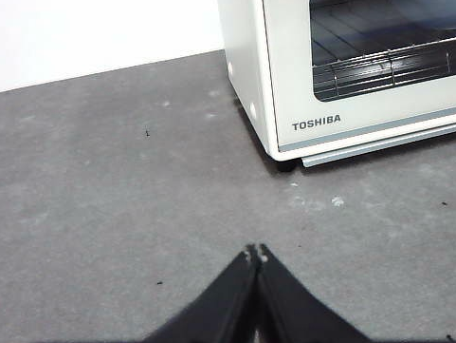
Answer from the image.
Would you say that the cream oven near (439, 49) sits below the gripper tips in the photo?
no
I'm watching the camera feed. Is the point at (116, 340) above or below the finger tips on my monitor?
below
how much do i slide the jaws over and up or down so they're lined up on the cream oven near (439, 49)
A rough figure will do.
right by 15 cm / up by 4 cm
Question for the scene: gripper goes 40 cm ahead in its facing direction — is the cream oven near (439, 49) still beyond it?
no
